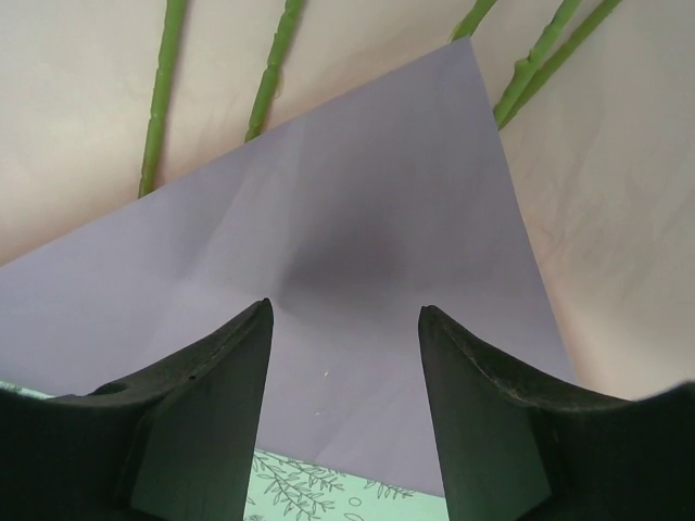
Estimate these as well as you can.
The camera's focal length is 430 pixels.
Pick whichever of the flower stem at (175, 16) and the paper at (370, 211) is closer to the fingertips. Reply in plain English.
Considering the flower stem at (175, 16) and the paper at (370, 211), the one nearest the gripper tips turns out to be the paper.
